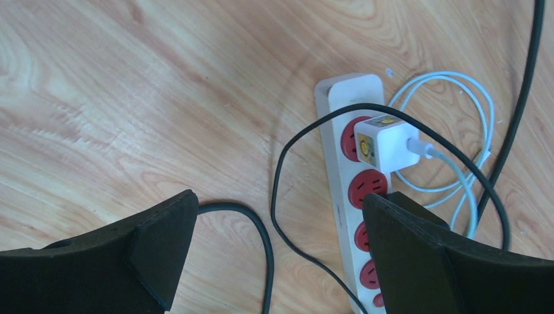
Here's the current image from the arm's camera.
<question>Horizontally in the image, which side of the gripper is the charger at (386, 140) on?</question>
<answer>Right</answer>
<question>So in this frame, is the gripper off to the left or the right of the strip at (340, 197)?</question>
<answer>Left</answer>
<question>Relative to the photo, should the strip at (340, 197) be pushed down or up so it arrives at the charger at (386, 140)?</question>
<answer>Up</answer>
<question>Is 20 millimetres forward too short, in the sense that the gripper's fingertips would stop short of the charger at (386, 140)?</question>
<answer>Yep</answer>
